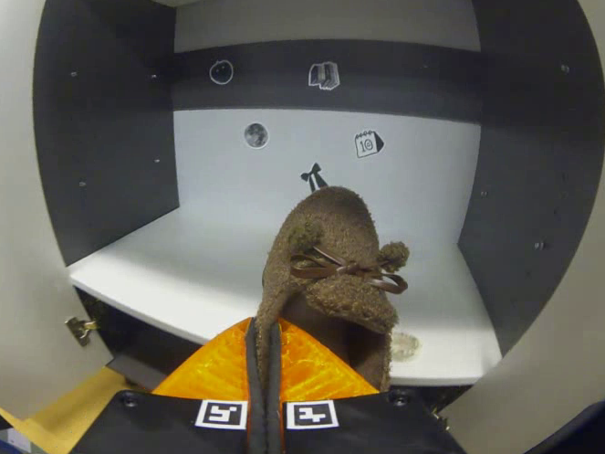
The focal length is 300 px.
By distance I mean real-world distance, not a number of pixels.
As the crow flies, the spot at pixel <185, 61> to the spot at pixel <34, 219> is 366 mm.
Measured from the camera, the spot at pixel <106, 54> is 251 mm away.
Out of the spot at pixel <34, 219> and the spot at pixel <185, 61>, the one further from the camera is the spot at pixel <185, 61>.
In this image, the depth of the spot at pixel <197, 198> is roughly 497 mm.
